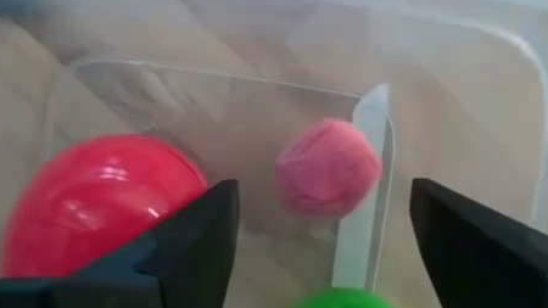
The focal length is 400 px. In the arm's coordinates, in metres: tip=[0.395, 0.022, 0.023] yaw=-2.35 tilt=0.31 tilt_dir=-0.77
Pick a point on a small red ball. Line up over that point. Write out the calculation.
Small red ball: at (329, 164)
Spot straight below the gripper: (323, 188)
Error right in the image ≈ 0.002 m
Error up in the image ≈ 0.006 m
Image right, in the arm's axes = (cos(yaw), sin(yaw)) = (cos(-2.35), sin(-2.35)) = (-0.703, -0.711)
Image up, in the arm's axes = (-sin(yaw), cos(yaw)) = (0.711, -0.703)
Move = error right × image right + error up × image up = 0.002 × (-0.703, -0.711) + 0.006 × (0.711, -0.703) = (0.003, -0.006) m
Goal = tip + move = (0.395, 0.022) + (0.003, -0.006) = (0.398, 0.016) m
Distance to move = √(0.003² + (-0.006)²) = 0.007 m
Lined up already (within 0.02 m)? 0.007 < 0.02, so yes
